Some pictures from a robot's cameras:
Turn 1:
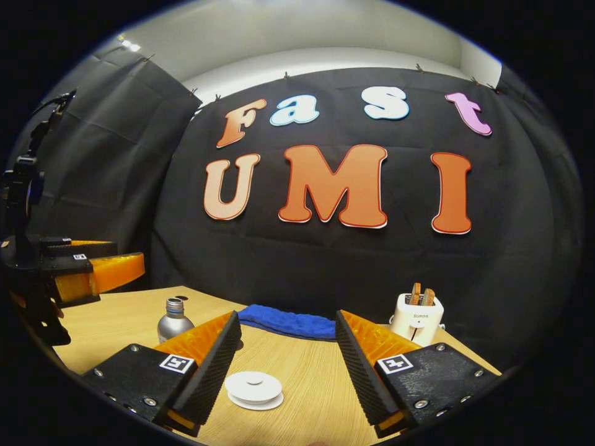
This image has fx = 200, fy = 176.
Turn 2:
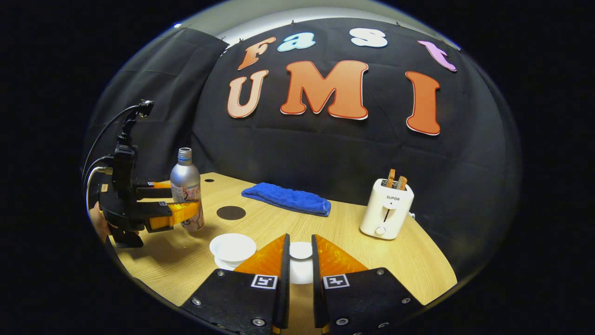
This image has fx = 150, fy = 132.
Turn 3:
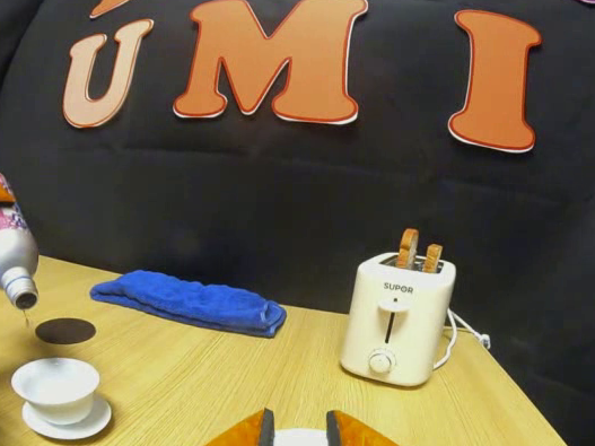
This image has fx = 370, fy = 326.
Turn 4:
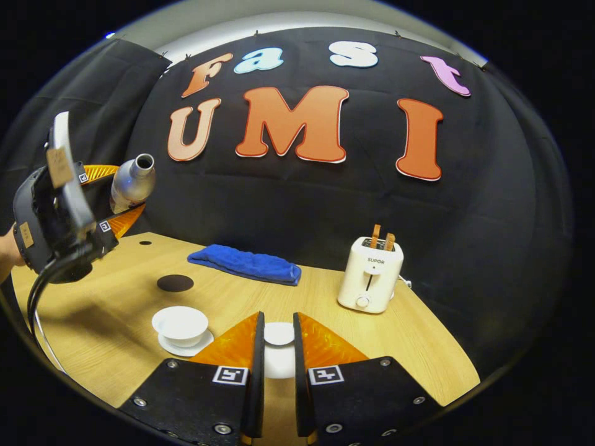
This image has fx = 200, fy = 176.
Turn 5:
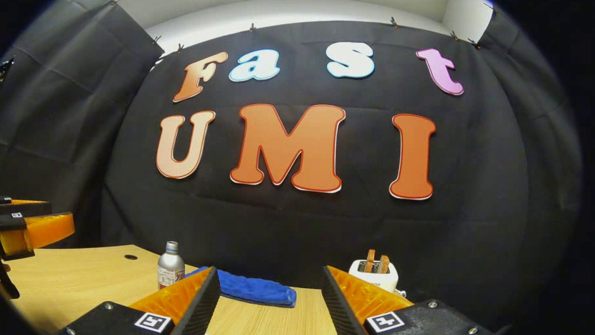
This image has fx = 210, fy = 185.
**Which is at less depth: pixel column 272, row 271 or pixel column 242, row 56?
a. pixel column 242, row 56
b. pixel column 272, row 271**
b

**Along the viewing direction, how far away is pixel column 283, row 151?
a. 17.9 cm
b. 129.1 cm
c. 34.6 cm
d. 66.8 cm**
d

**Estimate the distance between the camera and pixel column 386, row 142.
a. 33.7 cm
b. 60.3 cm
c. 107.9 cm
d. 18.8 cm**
b

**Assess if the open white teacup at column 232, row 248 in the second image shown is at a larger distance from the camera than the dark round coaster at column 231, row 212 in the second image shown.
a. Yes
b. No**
b

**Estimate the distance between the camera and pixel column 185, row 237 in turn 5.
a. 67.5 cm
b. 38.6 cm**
a

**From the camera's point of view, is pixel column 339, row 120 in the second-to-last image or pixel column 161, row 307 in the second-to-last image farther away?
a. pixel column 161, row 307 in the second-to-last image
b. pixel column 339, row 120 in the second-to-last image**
b

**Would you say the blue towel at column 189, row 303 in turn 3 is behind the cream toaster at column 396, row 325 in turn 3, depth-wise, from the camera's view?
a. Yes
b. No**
a

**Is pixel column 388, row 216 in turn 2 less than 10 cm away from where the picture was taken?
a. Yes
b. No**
b

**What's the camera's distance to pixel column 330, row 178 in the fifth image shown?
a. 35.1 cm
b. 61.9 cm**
b

